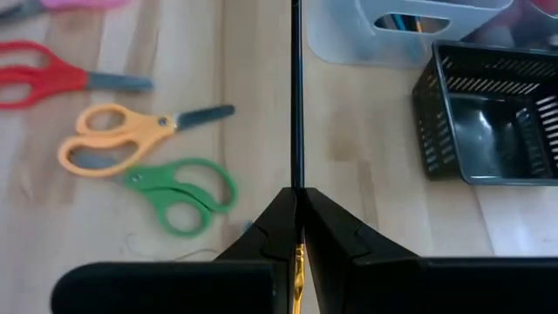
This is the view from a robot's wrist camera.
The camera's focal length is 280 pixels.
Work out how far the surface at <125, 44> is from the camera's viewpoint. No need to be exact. about 23 cm
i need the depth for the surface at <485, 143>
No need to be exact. about 26 cm
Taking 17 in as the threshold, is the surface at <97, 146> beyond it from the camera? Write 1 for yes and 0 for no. 0
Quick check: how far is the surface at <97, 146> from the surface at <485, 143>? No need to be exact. about 32 cm
